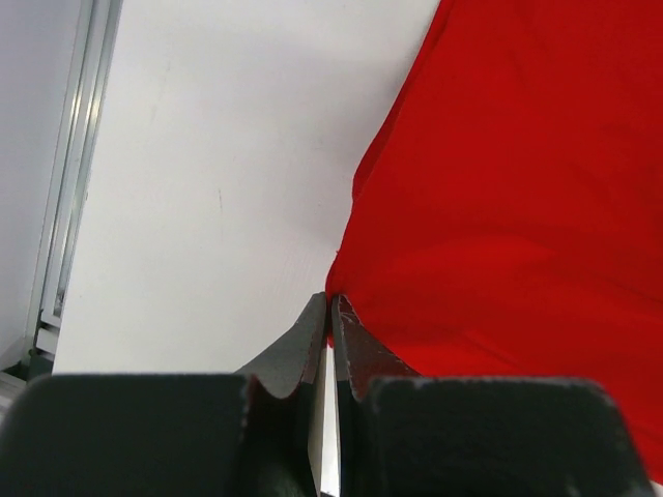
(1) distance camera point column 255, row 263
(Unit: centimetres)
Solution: 32.5 cm
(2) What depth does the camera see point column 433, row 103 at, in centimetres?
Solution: 26.6 cm
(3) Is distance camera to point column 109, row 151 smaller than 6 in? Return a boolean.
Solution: false
